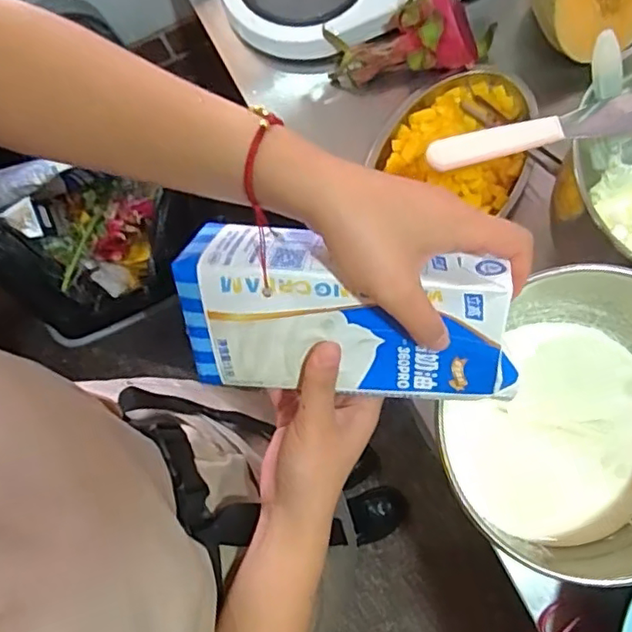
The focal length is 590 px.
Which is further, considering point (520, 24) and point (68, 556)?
point (520, 24)

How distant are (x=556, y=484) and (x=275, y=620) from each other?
30.1 cm

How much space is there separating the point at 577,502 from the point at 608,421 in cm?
8.4

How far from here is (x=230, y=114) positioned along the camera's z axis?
320mm

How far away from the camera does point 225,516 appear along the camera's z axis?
414 millimetres

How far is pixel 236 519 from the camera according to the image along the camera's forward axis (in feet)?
1.38

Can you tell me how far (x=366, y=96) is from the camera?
76.7 cm

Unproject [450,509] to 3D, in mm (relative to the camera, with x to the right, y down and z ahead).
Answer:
(306, 436, 1263)

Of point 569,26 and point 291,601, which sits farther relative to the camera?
point 569,26

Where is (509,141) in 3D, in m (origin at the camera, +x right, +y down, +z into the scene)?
(0.156, -0.138, 0.464)

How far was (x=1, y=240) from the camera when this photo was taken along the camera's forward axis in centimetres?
96.5

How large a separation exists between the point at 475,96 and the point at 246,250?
18.30 inches

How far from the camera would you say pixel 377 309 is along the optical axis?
35.2cm

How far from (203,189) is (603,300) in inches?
13.32

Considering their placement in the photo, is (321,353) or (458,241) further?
(321,353)

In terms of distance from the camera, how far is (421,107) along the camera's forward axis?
27.53 inches

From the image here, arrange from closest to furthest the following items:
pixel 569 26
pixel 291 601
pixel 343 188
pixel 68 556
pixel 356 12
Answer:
pixel 68 556
pixel 343 188
pixel 291 601
pixel 569 26
pixel 356 12

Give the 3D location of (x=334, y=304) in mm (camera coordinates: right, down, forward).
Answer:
(14, -5, 354)

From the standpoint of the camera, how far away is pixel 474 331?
342mm

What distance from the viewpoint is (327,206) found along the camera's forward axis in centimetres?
30.4

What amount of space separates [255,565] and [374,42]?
63.4 centimetres

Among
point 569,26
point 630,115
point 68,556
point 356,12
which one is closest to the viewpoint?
point 68,556

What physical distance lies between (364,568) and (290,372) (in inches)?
42.53
